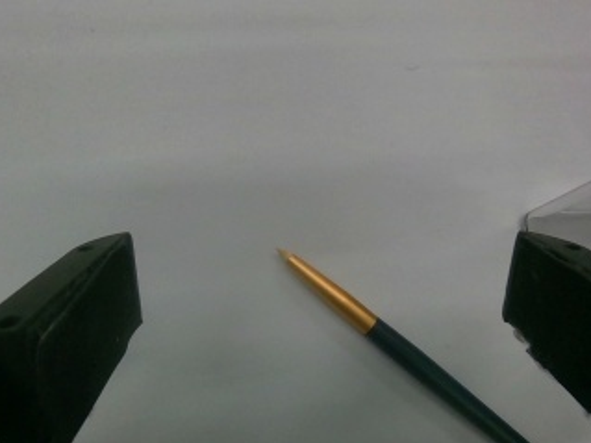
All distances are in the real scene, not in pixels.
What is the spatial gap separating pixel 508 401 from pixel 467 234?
6.0 centimetres

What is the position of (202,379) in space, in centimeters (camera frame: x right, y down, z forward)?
(-2.9, 4.8, 12.2)

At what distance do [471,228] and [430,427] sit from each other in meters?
0.07

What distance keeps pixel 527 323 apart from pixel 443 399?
0.198 feet

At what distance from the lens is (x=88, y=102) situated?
0.475 feet

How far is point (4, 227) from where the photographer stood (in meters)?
0.12

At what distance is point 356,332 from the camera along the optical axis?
13.6 cm

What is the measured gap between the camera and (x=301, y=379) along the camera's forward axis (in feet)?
0.42

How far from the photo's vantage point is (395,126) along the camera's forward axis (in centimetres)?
16.7

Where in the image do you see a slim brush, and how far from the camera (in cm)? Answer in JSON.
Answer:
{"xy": [388, 338], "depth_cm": 13.3}

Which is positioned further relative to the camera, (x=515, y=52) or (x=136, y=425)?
(x=515, y=52)

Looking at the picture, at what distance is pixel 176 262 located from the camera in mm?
132

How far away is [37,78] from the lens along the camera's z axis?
0.14 meters

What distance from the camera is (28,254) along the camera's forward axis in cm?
12.4

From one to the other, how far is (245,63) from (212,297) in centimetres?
9.5

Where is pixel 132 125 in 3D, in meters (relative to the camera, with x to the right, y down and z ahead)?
(-0.060, -0.035, 0.145)

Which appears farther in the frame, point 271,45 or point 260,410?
point 271,45

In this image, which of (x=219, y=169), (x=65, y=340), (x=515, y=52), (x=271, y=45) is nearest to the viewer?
(x=65, y=340)
